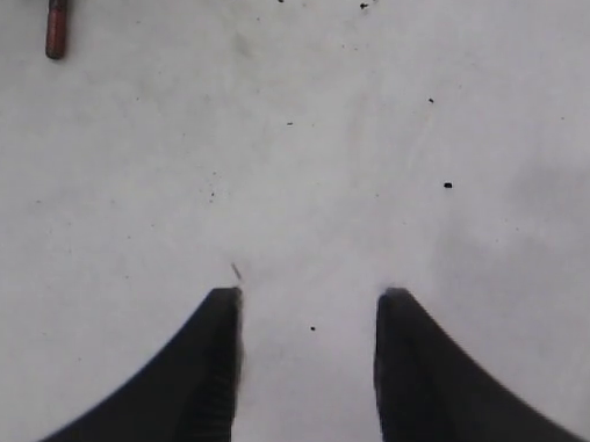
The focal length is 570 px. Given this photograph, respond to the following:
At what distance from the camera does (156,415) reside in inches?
2.87

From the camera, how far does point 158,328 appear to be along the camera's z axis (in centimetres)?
29.8

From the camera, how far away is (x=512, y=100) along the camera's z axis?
30.8 centimetres

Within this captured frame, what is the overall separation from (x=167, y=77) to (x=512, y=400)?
28.4cm

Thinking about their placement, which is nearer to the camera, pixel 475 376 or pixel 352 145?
pixel 475 376

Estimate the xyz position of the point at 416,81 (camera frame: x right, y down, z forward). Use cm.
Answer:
(6.9, -7.9, 31.3)

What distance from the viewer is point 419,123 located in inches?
12.16

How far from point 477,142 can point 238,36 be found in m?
0.149

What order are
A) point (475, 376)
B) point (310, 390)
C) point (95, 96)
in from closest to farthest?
point (475, 376)
point (310, 390)
point (95, 96)

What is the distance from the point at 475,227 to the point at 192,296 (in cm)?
15.2

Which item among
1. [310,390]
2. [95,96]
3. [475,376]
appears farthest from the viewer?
[95,96]

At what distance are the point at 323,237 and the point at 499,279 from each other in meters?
0.093

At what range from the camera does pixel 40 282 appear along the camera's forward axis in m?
0.306

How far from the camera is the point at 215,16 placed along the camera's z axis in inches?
12.86

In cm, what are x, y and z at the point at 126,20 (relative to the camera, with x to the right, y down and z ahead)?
(-9.9, -11.8, 32.9)

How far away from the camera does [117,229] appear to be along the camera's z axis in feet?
1.011

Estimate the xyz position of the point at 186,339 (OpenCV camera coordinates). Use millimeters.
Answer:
(-17, 19, 94)

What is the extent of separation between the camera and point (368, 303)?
0.966ft

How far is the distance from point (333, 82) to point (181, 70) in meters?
0.088

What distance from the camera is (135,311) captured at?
0.985 feet

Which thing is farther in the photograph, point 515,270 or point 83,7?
point 83,7

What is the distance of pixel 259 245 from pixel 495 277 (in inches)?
4.85

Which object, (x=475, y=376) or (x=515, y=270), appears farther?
(x=515, y=270)
